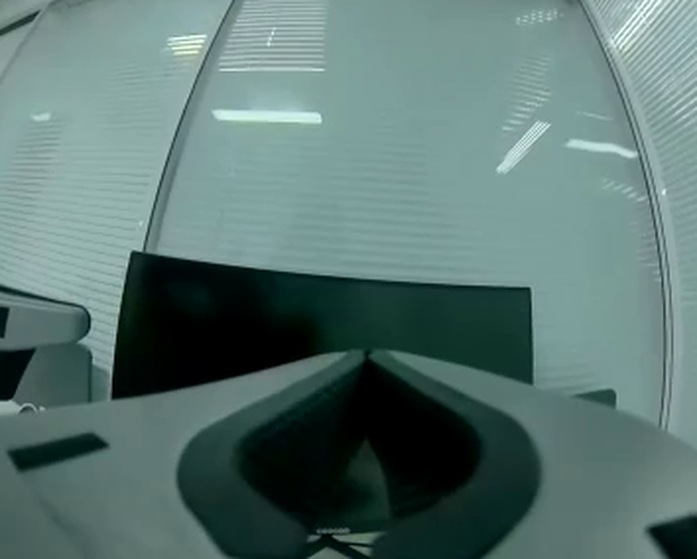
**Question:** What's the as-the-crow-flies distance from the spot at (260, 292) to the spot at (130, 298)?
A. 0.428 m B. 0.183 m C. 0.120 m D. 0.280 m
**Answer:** B

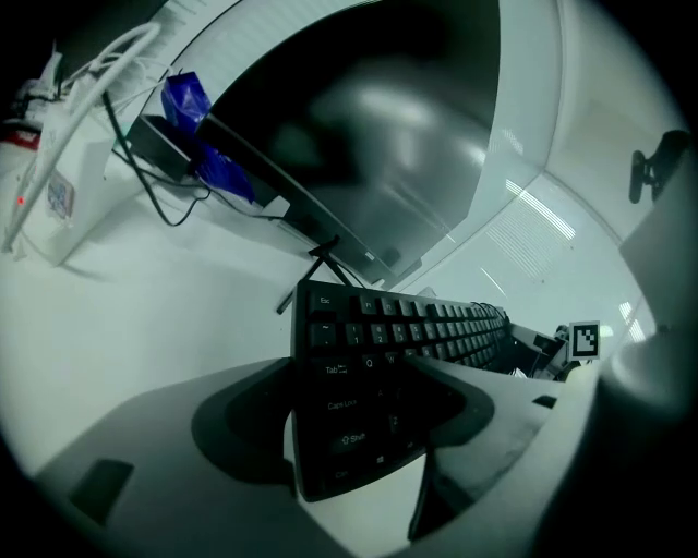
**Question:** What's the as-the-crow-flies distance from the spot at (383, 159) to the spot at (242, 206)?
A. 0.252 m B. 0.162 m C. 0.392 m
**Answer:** A

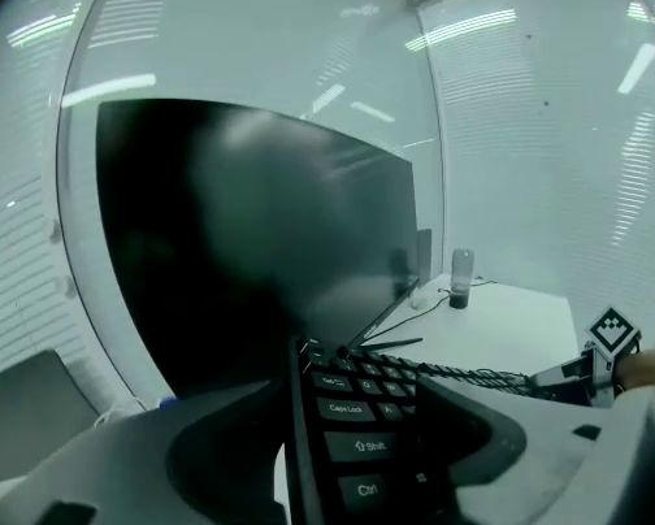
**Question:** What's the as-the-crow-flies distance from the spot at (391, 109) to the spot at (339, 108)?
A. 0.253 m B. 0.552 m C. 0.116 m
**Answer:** A

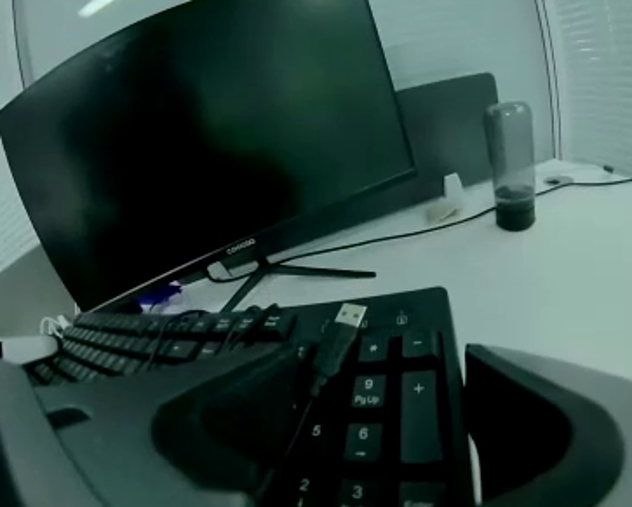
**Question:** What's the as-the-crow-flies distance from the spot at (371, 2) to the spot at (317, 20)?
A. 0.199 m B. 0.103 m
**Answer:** A

